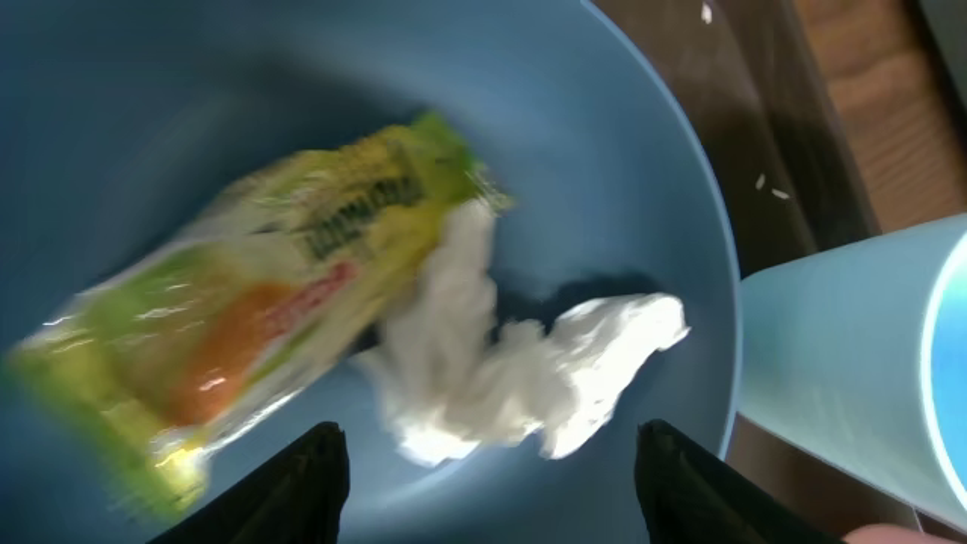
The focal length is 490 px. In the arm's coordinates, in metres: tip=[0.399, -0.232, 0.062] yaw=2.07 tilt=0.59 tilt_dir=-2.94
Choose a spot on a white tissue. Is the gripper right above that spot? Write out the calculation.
White tissue: at (472, 393)
Where the gripper would land: (457, 413)
Offset right in the picture ≈ 0.004 m
Offset up in the picture ≈ 0.005 m
Picture right, in the arm's axes = (cos(yaw), sin(yaw)) = (cos(2.07), sin(2.07)) = (-0.479, 0.878)
Picture up, in the arm's axes = (-sin(yaw), cos(yaw)) = (-0.878, -0.479)
Move = offset right * picture right + offset up * picture up = 0.004 * (-0.479, 0.878) + 0.005 * (-0.878, -0.479) = (-0.006, 0.001) m
New position = tip + move = (0.399, -0.232) + (-0.006, 0.001) = (0.393, -0.231) m
Distance to move = sqrt((-0.006)^2 + 0.001^2) = 0.006 m
Lined up (within 0.02 m)? 0.006 < 0.02, so yes
